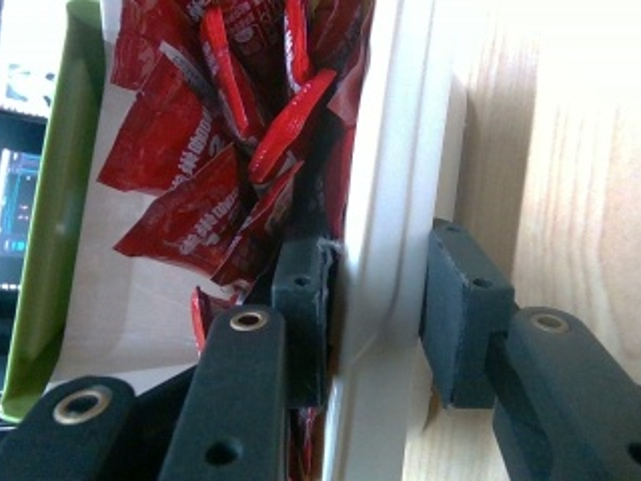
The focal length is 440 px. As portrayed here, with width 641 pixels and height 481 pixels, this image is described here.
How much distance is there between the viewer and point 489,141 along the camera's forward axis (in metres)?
0.139

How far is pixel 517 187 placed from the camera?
126mm

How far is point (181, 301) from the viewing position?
0.185m

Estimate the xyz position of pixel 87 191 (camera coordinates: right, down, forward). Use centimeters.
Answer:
(-9.1, -1.9, 17.2)

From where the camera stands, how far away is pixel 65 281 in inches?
6.58

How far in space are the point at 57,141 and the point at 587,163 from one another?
171 mm

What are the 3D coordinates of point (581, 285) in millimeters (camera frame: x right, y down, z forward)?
(64, 11, 104)

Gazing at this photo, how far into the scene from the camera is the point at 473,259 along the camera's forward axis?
7.9 cm

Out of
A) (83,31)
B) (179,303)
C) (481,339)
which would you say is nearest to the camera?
(481,339)

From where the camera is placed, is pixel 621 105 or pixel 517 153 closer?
pixel 621 105

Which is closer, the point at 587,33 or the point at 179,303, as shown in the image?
the point at 587,33

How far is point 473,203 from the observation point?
13.6 centimetres

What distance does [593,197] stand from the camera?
0.104 metres

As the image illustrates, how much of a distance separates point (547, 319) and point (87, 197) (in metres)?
0.167

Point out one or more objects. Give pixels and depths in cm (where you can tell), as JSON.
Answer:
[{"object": "green lid", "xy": [57, 201], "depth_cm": 16.1}, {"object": "packets", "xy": [199, 159]}]

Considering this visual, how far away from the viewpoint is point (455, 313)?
74mm

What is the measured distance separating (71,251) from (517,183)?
16.0 cm
